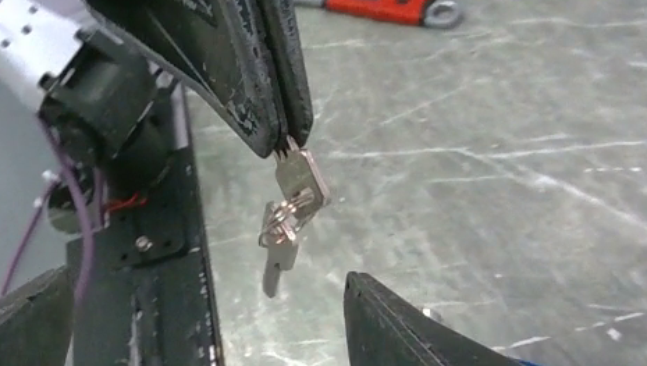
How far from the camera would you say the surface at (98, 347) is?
45.9 centimetres
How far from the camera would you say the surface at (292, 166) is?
16.3 centimetres
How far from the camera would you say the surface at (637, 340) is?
40.2 centimetres
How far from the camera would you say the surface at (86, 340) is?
46.4 centimetres
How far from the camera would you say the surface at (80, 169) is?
52.6 centimetres
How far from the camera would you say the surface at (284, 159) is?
16.3 centimetres
